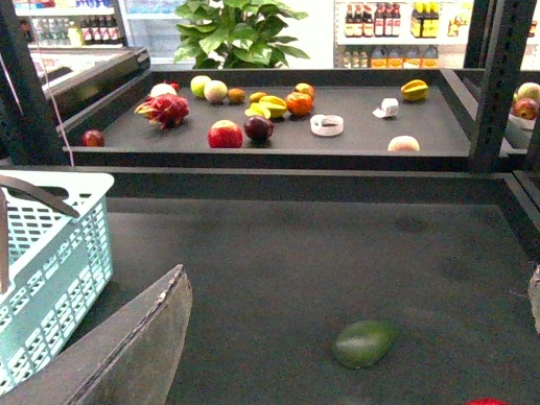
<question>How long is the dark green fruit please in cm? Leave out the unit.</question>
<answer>8.4</answer>
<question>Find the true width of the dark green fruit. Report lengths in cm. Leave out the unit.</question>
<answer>6.0</answer>
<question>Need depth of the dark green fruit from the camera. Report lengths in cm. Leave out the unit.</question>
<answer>55.2</answer>
